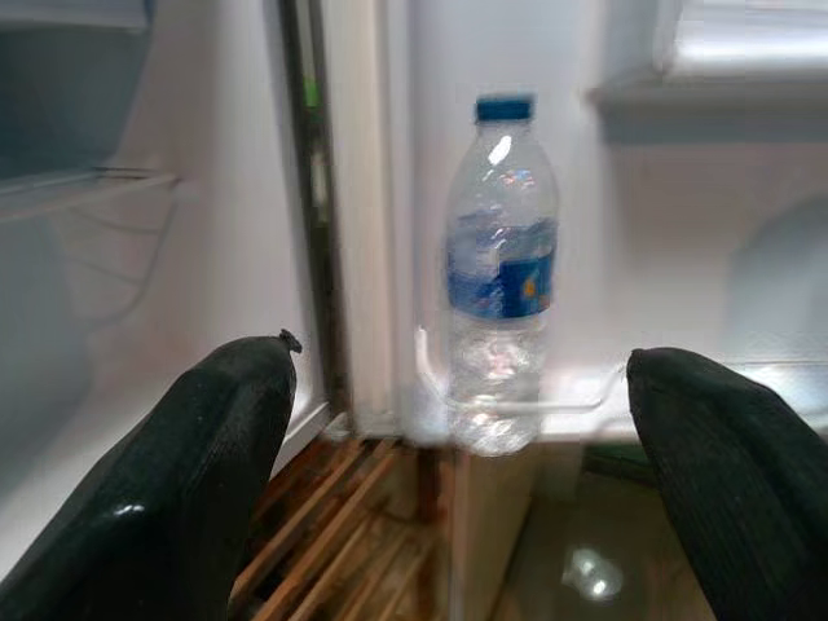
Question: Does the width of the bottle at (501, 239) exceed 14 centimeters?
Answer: no

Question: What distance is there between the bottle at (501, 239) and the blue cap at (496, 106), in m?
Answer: 0.065 meters

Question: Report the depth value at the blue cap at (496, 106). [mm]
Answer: 231 millimeters

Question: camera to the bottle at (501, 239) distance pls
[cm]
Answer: 26.6 centimeters

